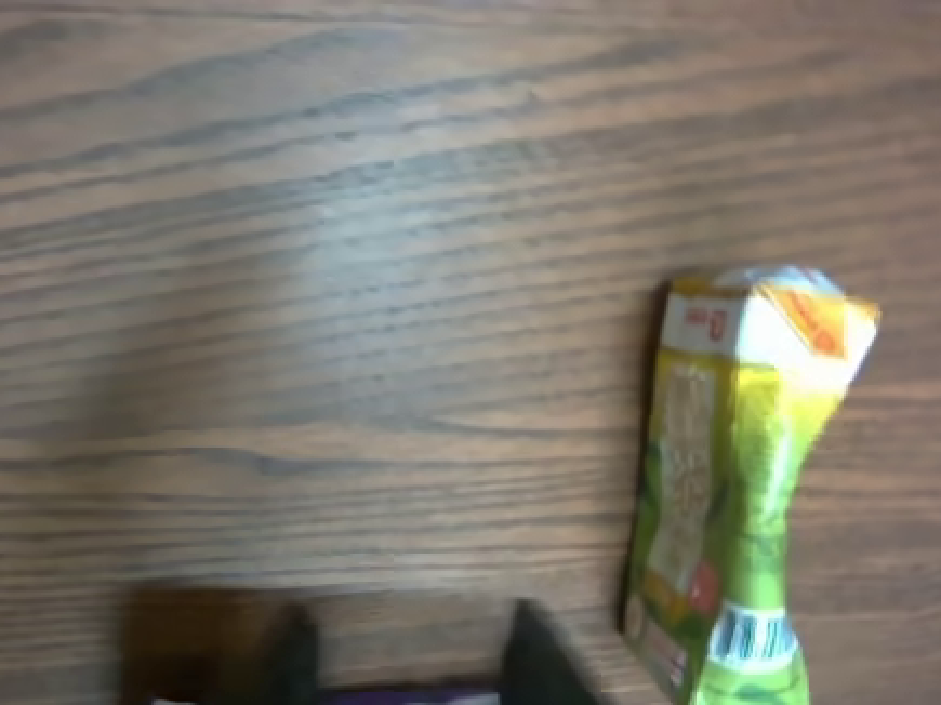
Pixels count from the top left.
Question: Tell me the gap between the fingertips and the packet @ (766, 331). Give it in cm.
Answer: About 14.1 centimetres

